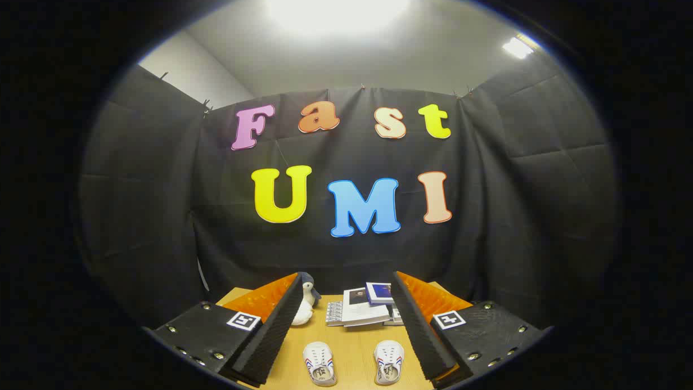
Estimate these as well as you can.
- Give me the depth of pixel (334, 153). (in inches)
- It's roughly 38.2 in from the lens.
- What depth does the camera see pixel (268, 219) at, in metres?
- I'd estimate 0.921 m.
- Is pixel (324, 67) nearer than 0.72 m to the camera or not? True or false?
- False
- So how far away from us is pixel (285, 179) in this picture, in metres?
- Depth: 0.956 m.
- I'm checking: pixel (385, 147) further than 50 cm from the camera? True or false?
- True
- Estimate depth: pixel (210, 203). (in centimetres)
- About 95.4 cm.
